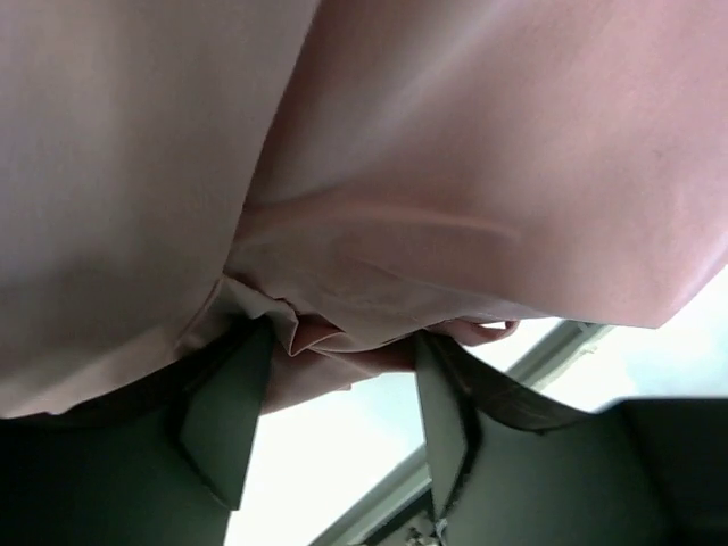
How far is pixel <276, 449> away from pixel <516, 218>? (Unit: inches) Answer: 7.1 in.
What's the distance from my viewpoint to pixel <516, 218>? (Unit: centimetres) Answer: 9.9 cm.
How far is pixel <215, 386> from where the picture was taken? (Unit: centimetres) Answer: 9.8 cm.
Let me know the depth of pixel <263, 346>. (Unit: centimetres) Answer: 13.8 cm.
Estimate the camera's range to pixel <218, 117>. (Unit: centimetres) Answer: 8.2 cm.
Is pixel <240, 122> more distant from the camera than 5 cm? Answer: Yes.
